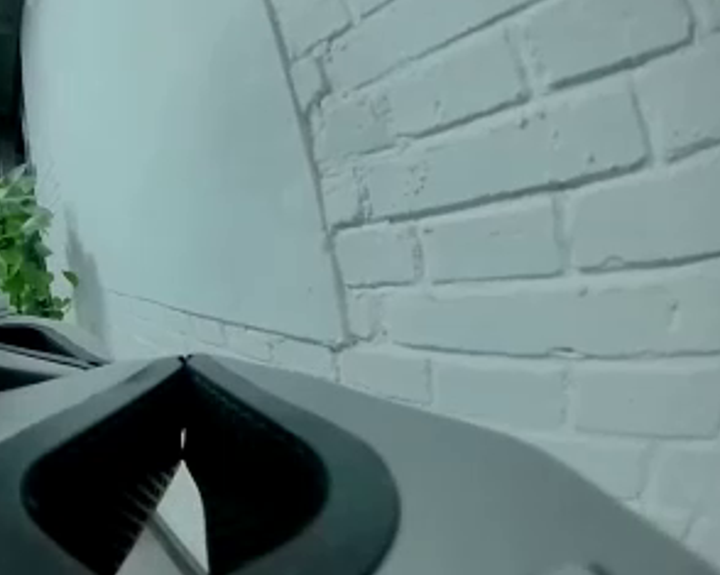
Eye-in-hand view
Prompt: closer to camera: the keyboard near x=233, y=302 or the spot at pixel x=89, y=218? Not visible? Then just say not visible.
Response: not visible

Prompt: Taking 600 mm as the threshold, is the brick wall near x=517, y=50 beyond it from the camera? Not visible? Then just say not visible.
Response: no

